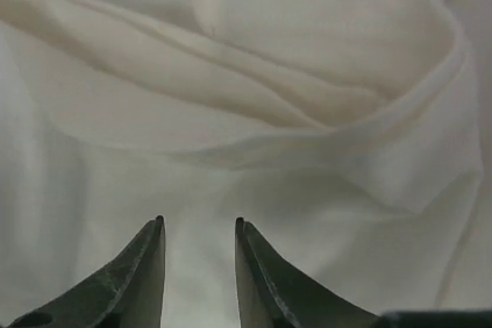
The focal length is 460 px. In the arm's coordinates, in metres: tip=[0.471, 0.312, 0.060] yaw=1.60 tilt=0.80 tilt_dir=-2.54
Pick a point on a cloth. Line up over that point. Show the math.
Cloth: at (205, 91)
Going straight down, the gripper lands at: (246, 201)
Error right in the picture ~ -0.017 m
Error up in the picture ~ 0.044 m
Picture right, in the arm's axes = (cos(yaw), sin(yaw)) = (cos(1.60), sin(1.60)) = (-0.029, 1.000)
Picture up, in the arm's axes = (-sin(yaw), cos(yaw)) = (-1.000, -0.029)
Move = error right * picture right + error up * picture up = -0.017 * (-0.029, 1.000) + 0.044 * (-1.000, -0.029) = (-0.044, -0.018) m
New position = tip + move = (0.471, 0.312) + (-0.044, -0.018) = (0.427, 0.294) m
Length of the move = sqrt((-0.044)**2 + (-0.018)**2) = 0.048 m
Already lined up (within 0.02 m)? 0.048 >= 0.02, so no
